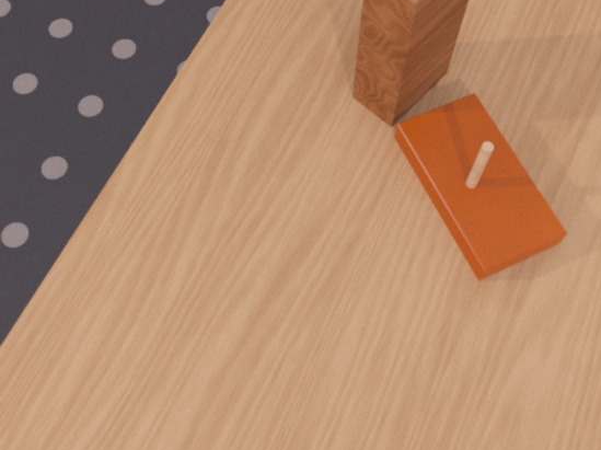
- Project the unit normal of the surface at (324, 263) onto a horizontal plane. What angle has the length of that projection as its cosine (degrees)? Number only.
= 90
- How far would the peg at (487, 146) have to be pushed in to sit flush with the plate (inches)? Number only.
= 1.2
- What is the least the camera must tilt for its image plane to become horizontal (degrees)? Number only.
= 23
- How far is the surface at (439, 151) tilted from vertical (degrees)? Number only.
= 90
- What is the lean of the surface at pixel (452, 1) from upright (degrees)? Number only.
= 0
